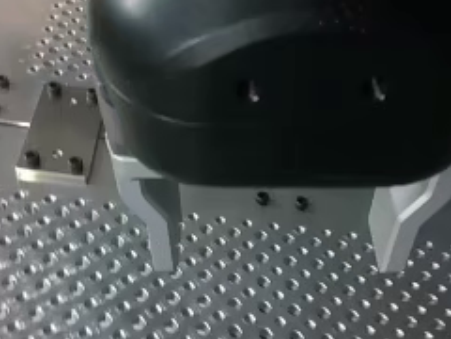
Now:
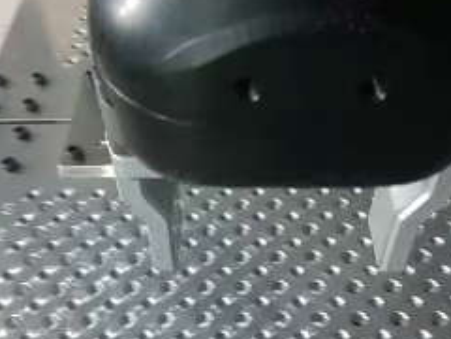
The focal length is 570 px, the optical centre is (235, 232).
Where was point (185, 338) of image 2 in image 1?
[119, 336]
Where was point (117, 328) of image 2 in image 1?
[60, 323]
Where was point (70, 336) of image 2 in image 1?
[17, 325]
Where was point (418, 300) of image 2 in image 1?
[315, 323]
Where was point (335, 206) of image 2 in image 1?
[258, 236]
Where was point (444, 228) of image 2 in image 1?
[343, 266]
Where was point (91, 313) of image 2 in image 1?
[37, 307]
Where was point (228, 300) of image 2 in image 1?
[160, 308]
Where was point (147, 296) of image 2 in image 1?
[91, 297]
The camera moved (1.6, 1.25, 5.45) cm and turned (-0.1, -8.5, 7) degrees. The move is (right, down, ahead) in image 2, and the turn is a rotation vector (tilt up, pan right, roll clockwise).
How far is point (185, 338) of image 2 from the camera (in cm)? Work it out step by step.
In image 1: (119, 336)
Lens distortion: small
Without the rotation = (119, 336) rotated by (0.1, 8.5, -7) degrees = (218, 341)
Shift in x = 218 − 185 = 33 px
Pixels from centre = 218 − 235 = -17 px
Depth = (focal length × move right − pixels from centre × move ahead) / shift = (570 × 1.6 − (-17) × 5.45) / 33 = (912 − (-92.65)) / 33 = 1004.65 / 33 = 30.4 cm
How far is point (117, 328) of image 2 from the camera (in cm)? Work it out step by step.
In image 1: (60, 323)
Lens distortion: small
Without the rotation = (60, 323) rotated by (0.1, 8.5, -7) degrees = (161, 334)
Shift in x = 161 − 117 = 44 px
Pixels from centre = 161 − 235 = -74 px
Depth = (focal length × move right − pixels from centre × move ahead) / shift = (570 × 1.6 − (-74) × 5.45) / 44 = (912 − (-403.3)) / 44 = 1315.3 / 44 = 29.9 cm
